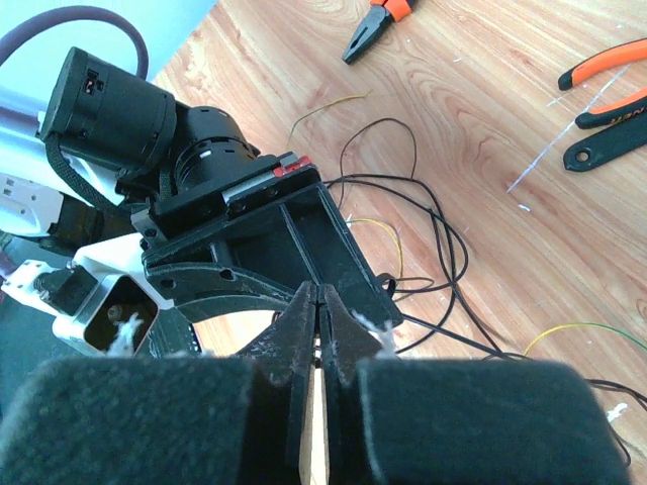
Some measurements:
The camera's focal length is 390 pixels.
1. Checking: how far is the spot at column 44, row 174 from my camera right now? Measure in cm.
around 27.0 centimetres
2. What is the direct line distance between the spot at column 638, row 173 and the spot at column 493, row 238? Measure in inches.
around 4.2 inches
